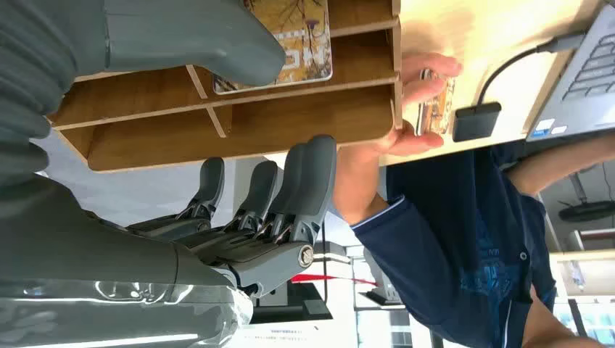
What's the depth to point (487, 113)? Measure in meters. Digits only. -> 0.381
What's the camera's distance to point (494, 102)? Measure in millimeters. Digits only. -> 381
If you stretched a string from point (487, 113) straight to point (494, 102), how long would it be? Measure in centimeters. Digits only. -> 1.5
